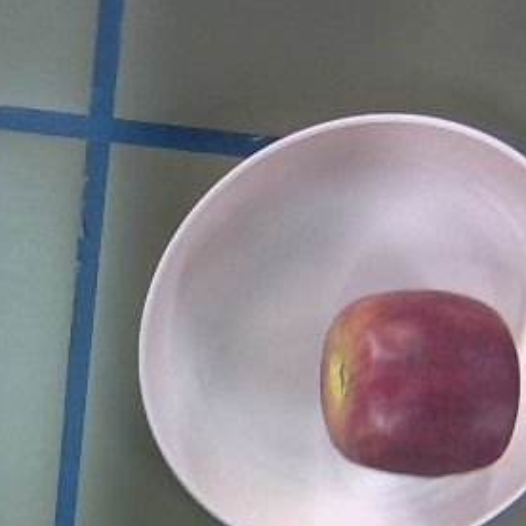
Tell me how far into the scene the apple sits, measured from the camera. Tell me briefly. The apple sits about 32.2 cm away.
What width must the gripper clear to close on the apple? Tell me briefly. The apple: about 7.4 cm.
